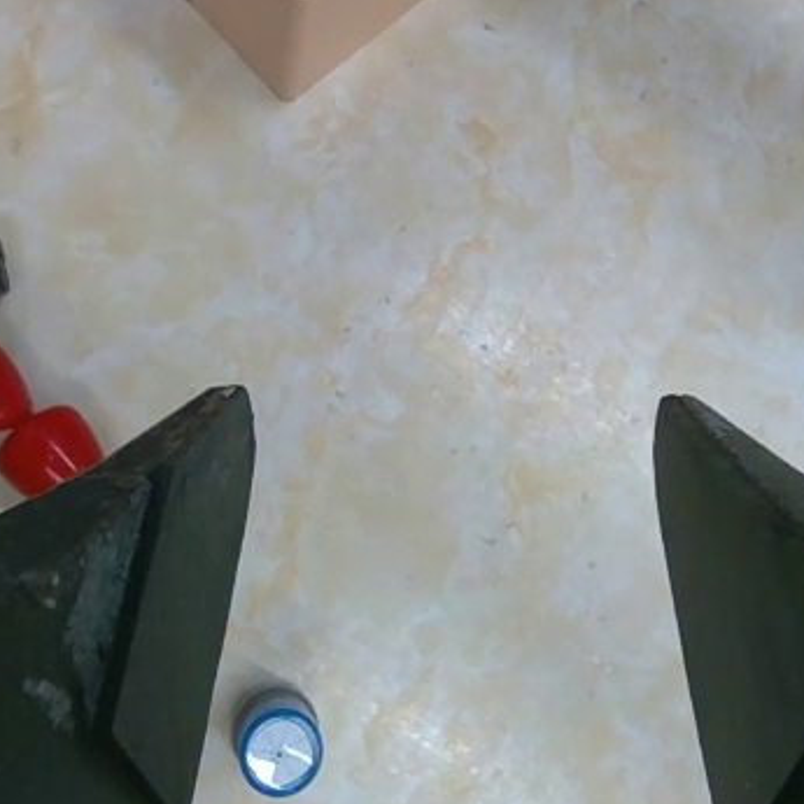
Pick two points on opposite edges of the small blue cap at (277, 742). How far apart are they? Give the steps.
True size ~ 2.8 cm
Edges: (236, 742), (322, 742)
Apparent size = 322 - 236 = 86 px
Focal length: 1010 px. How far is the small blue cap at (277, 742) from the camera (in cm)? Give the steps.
Depth = focal length * true size / apparent size = 1010 * 2.8 / 86 = 32.9 cm
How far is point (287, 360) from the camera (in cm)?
42.8
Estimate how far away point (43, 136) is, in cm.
43.0
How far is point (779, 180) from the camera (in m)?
0.502
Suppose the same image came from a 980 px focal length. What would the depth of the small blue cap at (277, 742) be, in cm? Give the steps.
Depth = focal length * true size / apparent size = 980 * 2.8 / 86 = 31.9 cm
